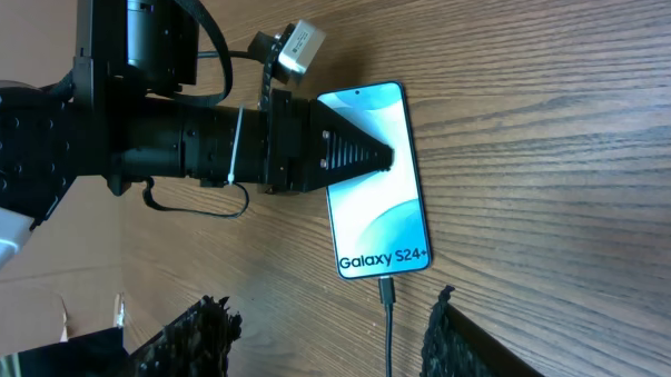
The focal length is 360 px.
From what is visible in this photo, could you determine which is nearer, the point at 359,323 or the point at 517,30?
the point at 517,30

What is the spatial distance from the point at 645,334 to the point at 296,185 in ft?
0.745

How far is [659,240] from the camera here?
0.200 m

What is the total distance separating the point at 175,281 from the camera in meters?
0.634

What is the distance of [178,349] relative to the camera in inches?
2.56

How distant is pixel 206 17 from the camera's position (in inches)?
9.41

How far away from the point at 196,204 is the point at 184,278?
0.139 meters

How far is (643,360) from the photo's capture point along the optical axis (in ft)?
0.675

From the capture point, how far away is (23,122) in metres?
0.193

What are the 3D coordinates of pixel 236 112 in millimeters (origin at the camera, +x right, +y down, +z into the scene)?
(-71, -54, 256)

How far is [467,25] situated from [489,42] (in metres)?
0.023

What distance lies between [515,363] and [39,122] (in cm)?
24.8

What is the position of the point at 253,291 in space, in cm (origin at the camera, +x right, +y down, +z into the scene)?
(-10.7, 13.4, 46.8)

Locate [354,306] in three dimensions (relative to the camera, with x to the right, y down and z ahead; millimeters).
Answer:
(18, 115, 351)

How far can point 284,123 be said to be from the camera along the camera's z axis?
244mm

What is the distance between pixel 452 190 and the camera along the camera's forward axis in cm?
28.1

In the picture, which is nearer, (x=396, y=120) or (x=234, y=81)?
(x=396, y=120)

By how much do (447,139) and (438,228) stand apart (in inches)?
2.79

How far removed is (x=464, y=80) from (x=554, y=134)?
0.246 feet

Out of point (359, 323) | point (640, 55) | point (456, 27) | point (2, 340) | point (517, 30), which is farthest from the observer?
point (2, 340)

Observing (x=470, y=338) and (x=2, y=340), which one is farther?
(x=2, y=340)

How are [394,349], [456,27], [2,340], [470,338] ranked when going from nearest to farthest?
[470,338] < [456,27] < [394,349] < [2,340]

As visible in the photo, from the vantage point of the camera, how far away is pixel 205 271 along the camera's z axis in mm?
558
